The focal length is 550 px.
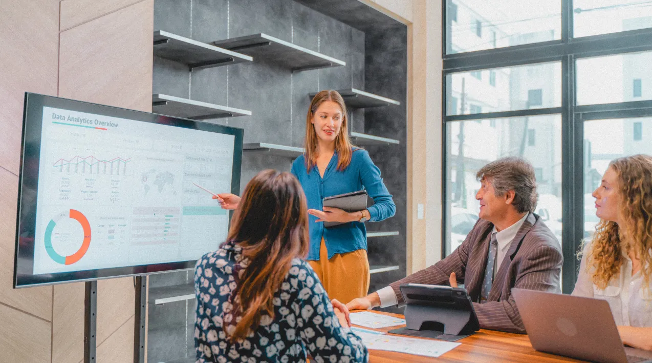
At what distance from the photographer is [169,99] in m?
2.47

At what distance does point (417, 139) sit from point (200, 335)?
3485 millimetres

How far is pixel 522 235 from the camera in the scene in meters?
1.82

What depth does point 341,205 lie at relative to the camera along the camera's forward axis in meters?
2.40

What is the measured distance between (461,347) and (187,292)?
1.62m

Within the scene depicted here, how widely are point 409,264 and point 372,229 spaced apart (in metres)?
0.42

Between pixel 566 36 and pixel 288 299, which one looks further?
pixel 566 36

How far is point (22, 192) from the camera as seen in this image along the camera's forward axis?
1690mm

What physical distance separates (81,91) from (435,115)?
122 inches

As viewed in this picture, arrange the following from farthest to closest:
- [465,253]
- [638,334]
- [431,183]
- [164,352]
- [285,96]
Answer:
[431,183] > [285,96] > [164,352] > [465,253] > [638,334]

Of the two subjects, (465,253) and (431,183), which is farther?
(431,183)

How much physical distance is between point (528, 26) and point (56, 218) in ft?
12.6

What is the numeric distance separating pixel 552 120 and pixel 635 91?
588 millimetres

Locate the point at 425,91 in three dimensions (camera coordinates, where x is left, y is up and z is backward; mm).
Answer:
(-799, 725, -4453)

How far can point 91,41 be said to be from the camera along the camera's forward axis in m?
2.20

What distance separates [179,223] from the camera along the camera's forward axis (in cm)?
222

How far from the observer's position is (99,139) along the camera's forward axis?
191 cm

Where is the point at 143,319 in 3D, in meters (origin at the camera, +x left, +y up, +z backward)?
(0.71, -0.53, -2.14)

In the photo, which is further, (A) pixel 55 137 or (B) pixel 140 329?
(B) pixel 140 329

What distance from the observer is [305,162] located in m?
2.66

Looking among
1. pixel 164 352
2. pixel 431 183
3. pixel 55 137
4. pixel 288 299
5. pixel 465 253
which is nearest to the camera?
pixel 288 299

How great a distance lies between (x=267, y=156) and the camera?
3641 millimetres

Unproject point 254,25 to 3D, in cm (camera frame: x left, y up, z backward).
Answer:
(47, 101, -359)
